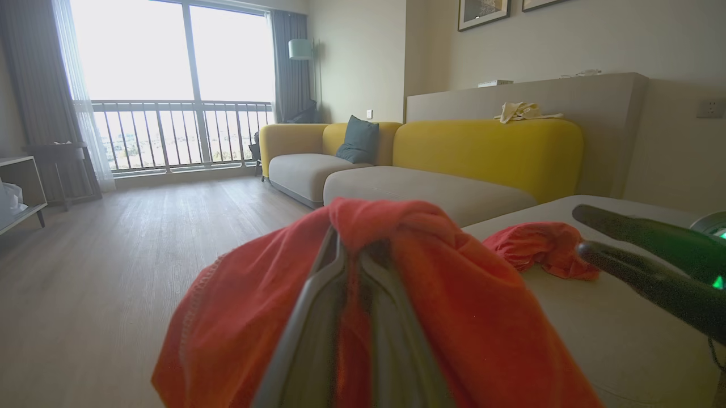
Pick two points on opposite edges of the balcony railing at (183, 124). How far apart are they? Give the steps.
Real span ≈ 75.8 cm
Endpoints: (183, 101), (183, 167)
Apparent span = 167 - 101 = 66 px
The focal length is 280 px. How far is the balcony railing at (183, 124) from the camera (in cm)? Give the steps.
Distance from the camera = focal length · real span / apparent span = 280 · 75.8 / 66 = 321.6 cm
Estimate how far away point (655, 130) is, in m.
1.199
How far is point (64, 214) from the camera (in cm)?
211.1
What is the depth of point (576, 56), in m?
1.527
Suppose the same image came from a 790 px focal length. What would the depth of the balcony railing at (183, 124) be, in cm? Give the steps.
Distance from the camera = focal length · real span / apparent span = 790 · 75.8 / 66 = 907.3 cm
